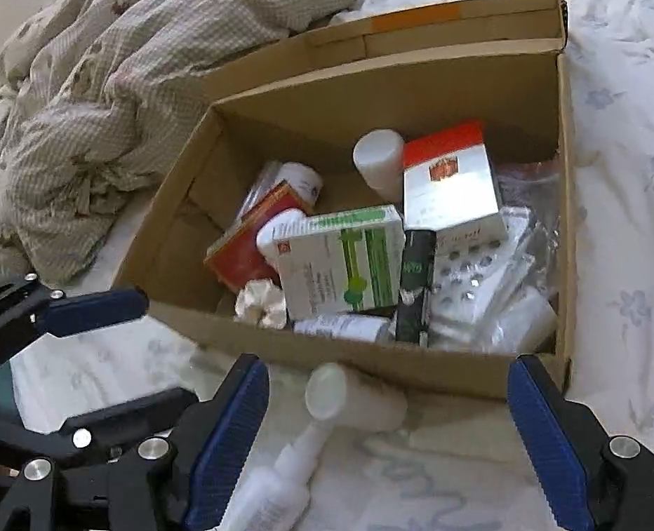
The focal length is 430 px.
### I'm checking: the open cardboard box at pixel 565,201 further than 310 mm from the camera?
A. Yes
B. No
B

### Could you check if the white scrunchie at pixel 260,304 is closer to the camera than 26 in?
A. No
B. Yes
B

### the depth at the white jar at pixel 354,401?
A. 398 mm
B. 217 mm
B

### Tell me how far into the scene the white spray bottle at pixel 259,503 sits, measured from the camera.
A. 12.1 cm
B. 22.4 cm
B

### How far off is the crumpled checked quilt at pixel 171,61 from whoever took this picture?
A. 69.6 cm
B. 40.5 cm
B

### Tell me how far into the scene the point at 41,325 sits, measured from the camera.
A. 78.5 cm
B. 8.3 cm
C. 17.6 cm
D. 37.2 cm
C

